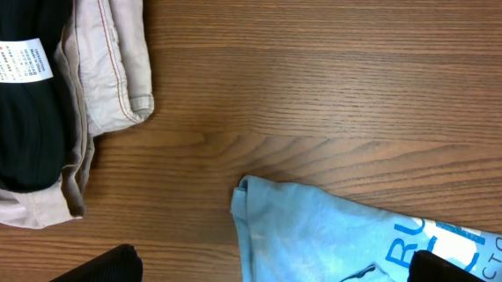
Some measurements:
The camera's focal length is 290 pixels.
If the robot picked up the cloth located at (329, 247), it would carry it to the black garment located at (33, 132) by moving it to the left in the frame.
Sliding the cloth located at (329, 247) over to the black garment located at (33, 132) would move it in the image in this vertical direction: up.
